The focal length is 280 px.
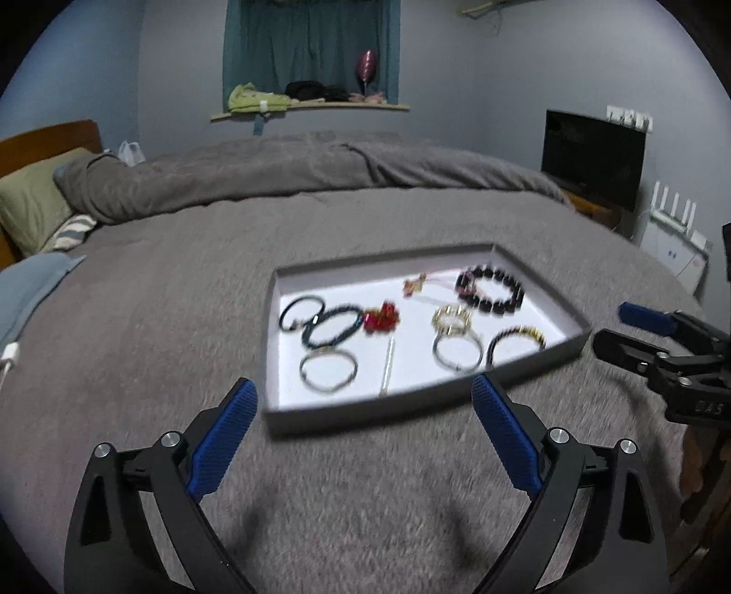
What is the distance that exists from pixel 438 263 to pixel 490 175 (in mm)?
637

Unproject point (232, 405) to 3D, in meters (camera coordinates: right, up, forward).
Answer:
(-0.048, -0.037, 0.088)

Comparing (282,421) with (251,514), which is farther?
(282,421)

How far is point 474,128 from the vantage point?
6.968 ft

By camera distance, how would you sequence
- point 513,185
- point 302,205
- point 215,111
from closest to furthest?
1. point 302,205
2. point 513,185
3. point 215,111

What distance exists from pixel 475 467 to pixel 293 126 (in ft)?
7.68

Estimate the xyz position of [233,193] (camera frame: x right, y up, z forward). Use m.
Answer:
(-0.355, 0.295, 0.660)

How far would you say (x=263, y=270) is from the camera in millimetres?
364

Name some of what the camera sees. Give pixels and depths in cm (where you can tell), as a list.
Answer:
- grey bedspread (160, 320): 27.2 cm
- black screen (594, 160)
- pearl strand (389, 365)
- black bead bracelet (491, 290)
- shallow grey tray (539, 360): 19.3 cm
- gold bracelet (452, 320)

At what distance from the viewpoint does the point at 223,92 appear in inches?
58.46

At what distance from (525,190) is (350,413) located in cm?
95.1

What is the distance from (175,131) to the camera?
59.36 inches

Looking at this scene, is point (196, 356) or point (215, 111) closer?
point (196, 356)

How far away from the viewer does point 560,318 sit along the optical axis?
24.9cm

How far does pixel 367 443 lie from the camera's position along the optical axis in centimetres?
16.8

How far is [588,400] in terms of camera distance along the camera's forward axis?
6.76 inches

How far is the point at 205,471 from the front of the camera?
0.06 meters

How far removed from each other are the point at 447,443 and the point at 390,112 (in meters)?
2.46
